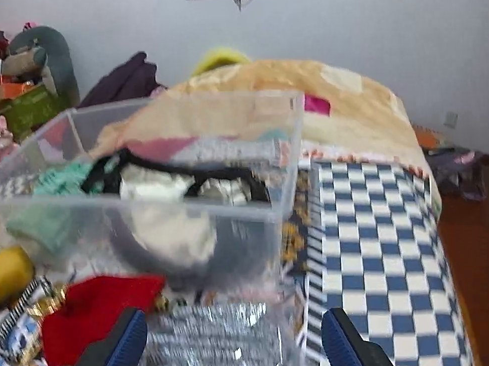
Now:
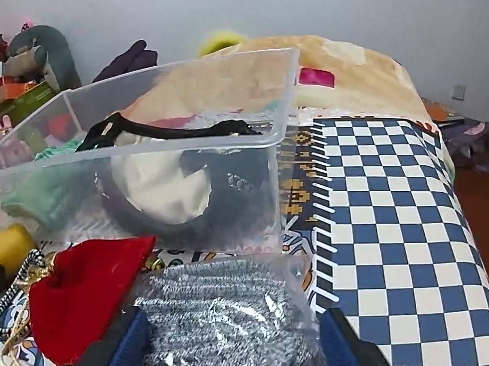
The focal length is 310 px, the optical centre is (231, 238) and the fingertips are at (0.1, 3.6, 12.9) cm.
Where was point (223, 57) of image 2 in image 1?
[224, 81]
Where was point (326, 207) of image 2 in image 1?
[319, 253]
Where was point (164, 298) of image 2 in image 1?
[173, 335]
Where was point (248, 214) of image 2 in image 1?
[249, 260]
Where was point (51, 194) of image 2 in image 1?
[56, 220]
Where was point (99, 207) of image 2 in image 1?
[103, 237]
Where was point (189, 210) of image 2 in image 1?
[194, 254]
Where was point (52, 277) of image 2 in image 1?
[62, 308]
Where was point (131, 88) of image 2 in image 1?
[133, 109]
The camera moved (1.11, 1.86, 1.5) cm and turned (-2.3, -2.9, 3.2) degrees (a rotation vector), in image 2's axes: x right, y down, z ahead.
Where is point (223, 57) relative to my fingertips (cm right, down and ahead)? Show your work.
Same point in image 1: (224, 81)
Lens distortion: too large to triangulate
Estimated depth ≈ 22.7 cm
Right of the camera ≈ -0.7 cm
Down from the camera ≈ -15.2 cm
Offset = (right, down, depth) - fingertips = (-0.7, -15.2, 22.7) - (0.1, 3.6, 12.9) = (-0.8, -18.8, 9.8) cm
Between the fingers? no
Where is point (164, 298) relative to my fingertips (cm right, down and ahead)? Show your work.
Same point in image 1: (173, 335)
Lens distortion: small
Without the rotation = (173, 335) rotated by (2.3, 2.9, -3.2) degrees = (195, 323)
Disparity in x = 195 - 164 = 31 px
Pixels from centre = 195 - 231 = -36 px
Depth = (focal length × move right - pixels from centre × move ahead) / disparity = (310 × 1.11 - (-36) × 1.5) / 31 = (344.1 - (-54)) / 31 = 398.1 / 31 = 12.8 cm
Right of the camera ≈ -2.9 cm
Down from the camera ≈ 2.6 cm
Offset = (right, down, depth) - fingertips = (-2.9, 2.6, 12.8) - (0.1, 3.6, 12.9) = (-3.0, -1.0, -0.1) cm
Between the fingers? maybe
